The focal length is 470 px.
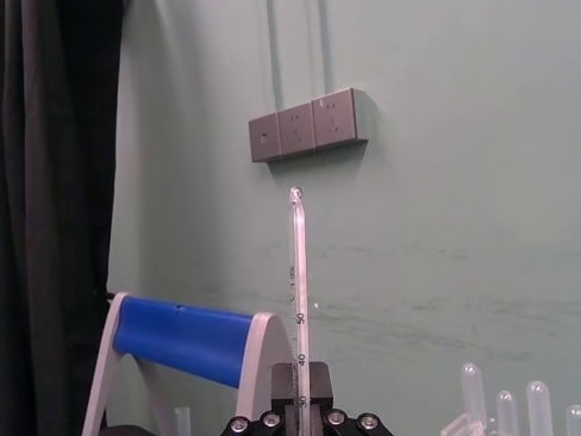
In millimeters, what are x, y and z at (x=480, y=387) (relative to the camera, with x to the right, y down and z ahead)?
(147, 132, 371)

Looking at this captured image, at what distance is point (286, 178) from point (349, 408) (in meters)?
0.444

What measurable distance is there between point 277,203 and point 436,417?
0.477 meters

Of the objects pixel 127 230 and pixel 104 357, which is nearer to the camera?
pixel 104 357

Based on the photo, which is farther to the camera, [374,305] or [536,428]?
[374,305]

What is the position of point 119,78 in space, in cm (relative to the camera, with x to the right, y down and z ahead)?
(-52.3, -42.9, 140.1)

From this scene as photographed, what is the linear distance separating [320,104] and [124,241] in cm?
87.3

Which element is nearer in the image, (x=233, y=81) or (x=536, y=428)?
(x=536, y=428)

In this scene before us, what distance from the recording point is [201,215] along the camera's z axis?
114.3cm

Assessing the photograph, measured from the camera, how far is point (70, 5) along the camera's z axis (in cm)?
121.7

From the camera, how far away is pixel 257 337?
0.435m

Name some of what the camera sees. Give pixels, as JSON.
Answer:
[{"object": "thermometer", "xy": [299, 307]}]

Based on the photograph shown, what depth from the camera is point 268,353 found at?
1.429ft

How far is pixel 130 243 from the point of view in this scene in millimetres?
1404

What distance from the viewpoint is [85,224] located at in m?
1.008

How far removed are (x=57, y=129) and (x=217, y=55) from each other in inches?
15.32

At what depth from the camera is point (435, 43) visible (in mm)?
708

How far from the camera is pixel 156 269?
130.5 centimetres
